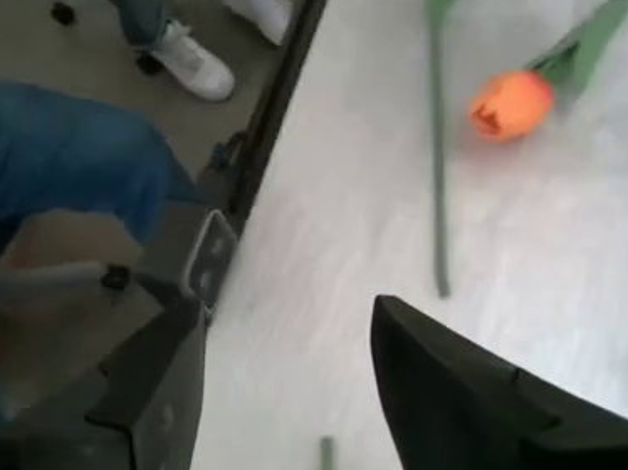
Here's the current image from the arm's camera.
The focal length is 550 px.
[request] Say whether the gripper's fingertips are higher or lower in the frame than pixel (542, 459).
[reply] higher
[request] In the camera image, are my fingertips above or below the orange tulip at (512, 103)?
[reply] below
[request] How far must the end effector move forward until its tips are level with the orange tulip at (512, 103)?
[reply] 17.5 centimeters
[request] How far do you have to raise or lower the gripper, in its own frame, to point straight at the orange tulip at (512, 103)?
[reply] up: 2.0 centimeters
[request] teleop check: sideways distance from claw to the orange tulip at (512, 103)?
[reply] right: 12.4 centimeters
